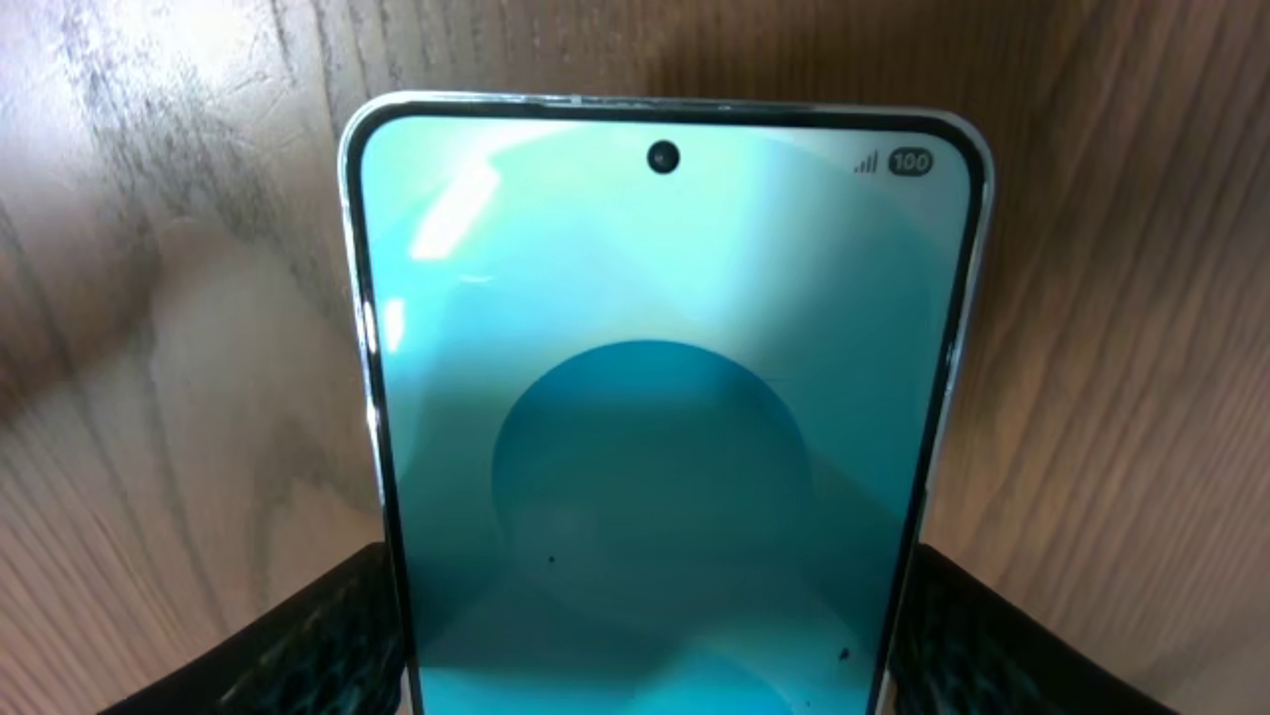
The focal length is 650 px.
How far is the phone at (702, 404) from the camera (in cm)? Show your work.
Physical size ≈ 7.2 cm
Endpoints: (368, 404), (947, 404)
Size in pixels = 947 − 368 = 579 px
Depth = focal length × physical size ÷ size in pixels = 650 × 7.2 ÷ 579 = 8.1 cm
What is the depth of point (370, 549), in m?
0.090
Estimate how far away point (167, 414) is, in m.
0.180
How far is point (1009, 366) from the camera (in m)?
0.205
